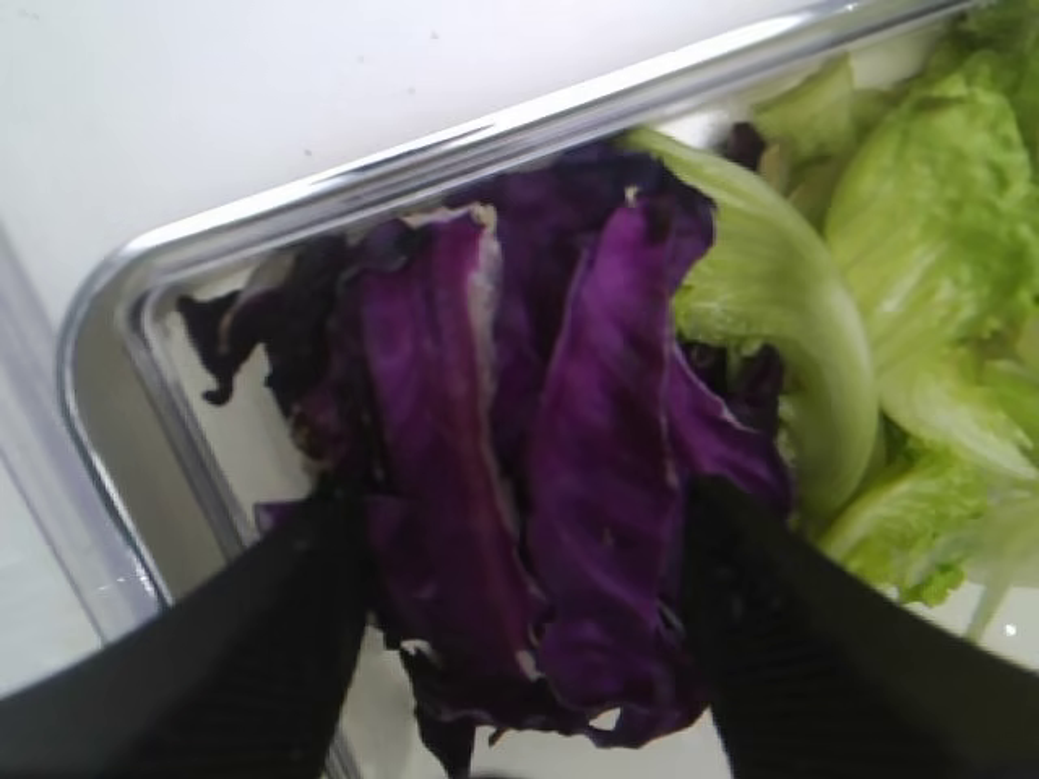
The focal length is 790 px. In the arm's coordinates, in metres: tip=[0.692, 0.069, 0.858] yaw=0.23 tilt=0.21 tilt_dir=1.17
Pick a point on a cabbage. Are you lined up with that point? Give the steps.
Cabbage: pixel (534, 486)
Spot straight below the gripper: (508, 475)
Offset right in the picture: about 0.005 m
Offset up in the picture: about -0.002 m
Picture right, in the arm's axes = (cos(yaw), sin(yaw)) = (cos(0.23), sin(0.23)) = (0.974, 0.228)
Picture up, in the arm's axes = (-sin(yaw), cos(yaw)) = (-0.228, 0.974)
Move = offset right * picture right + offset up * picture up = 0.005 * (0.974, 0.228) + (-0.002) * (-0.228, 0.974) = (0.005, -0.001) m
Target = tip + move = (0.692, 0.069) + (0.005, -0.001) = (0.697, 0.068) m
Distance to move = sqrt(0.005^2 + (-0.001)^2) = 0.005 m
Lined up (within 0.02 m)? 0.005 < 0.02, so yes
